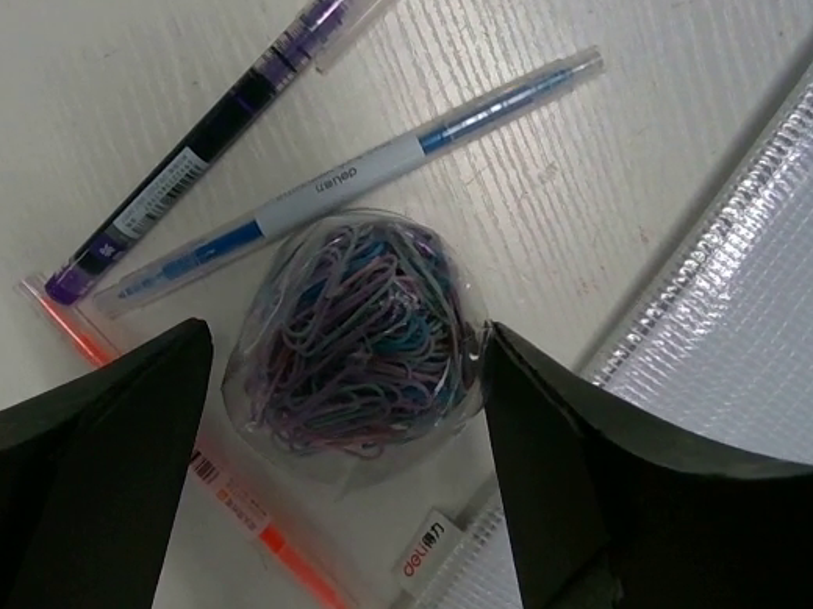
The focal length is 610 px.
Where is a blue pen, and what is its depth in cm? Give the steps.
Position in the image: (405, 153)
Opposite edges: (99, 308), (599, 54)
Span in the image = sqrt((599 - 99)**2 + (308 - 54)**2) = 561 px
Physical span ~ 15.6 cm
Depth = focal length * physical span / span in the image = 610 * 15.6 / 561 = 17.0 cm
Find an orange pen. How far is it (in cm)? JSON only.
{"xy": [68, 320], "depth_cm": 17.6}
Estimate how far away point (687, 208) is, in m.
0.170
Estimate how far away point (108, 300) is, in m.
0.176
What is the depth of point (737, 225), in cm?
16.9
